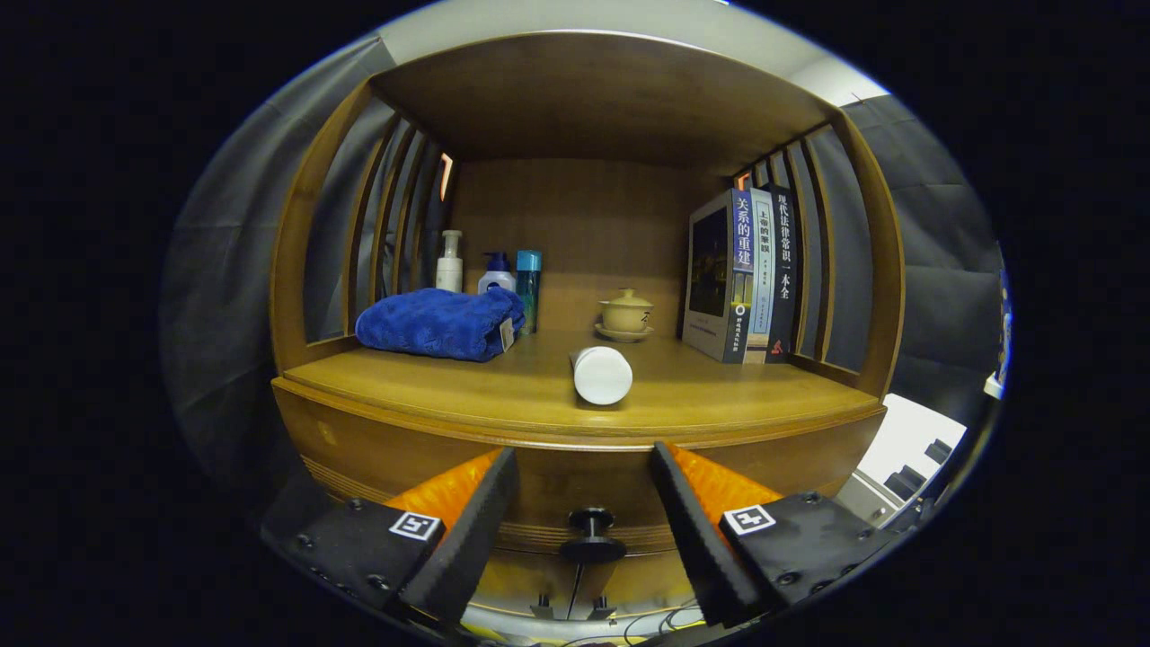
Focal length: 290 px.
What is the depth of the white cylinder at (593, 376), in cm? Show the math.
True span: about 4.1 cm
Opposite edges: (572, 379), (632, 373)
Span in the image = sqrt((632 - 572)^2 + (379 - 373)^2) = 60 px
Distance from the camera = focal length * true span / span in the image = 290 * 4.1 / 60 = 19.8 cm
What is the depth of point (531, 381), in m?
0.248
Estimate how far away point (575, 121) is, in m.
0.354
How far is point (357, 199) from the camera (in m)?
0.244
